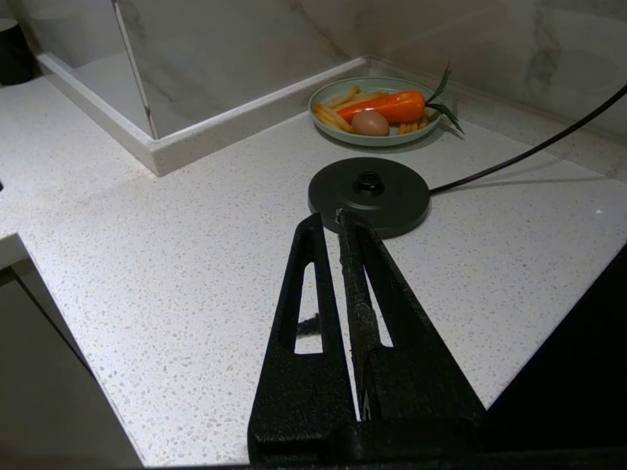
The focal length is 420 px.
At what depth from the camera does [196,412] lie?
322 millimetres

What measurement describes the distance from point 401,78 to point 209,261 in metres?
0.438

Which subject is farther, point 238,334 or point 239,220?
point 239,220

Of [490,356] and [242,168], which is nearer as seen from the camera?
[490,356]

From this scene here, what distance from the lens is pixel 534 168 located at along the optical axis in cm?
53.3

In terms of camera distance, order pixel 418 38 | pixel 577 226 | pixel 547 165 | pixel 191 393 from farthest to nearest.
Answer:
pixel 418 38 > pixel 547 165 > pixel 577 226 > pixel 191 393

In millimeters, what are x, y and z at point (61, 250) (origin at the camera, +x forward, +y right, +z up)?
(455, -276, -17)

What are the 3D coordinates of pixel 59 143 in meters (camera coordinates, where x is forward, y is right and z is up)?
(0.621, -0.380, 0.137)

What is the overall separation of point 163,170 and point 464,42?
442mm

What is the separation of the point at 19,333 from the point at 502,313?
1.934 feet

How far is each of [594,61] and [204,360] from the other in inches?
20.79

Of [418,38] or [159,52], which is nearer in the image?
[159,52]

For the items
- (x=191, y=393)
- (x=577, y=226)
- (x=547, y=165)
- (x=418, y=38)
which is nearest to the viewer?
(x=191, y=393)

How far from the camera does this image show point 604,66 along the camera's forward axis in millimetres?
484

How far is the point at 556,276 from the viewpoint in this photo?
0.406m

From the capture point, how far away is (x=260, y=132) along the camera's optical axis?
624 millimetres

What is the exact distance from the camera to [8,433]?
0.618m

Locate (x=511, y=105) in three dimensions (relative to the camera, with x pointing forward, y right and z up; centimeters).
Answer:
(58.0, 26.8, 17.6)

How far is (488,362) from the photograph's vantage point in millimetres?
341

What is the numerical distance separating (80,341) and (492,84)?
0.586m

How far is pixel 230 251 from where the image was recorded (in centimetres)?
44.5

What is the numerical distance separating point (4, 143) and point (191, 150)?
0.312m

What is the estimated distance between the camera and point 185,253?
0.446 meters
